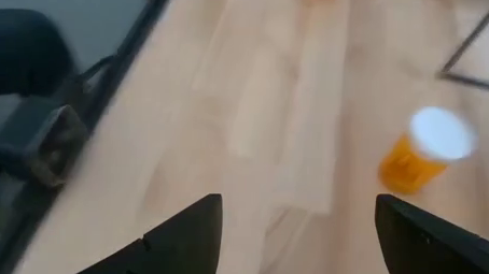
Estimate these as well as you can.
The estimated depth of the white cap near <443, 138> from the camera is 0.239 metres.
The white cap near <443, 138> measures 0.045 metres across.
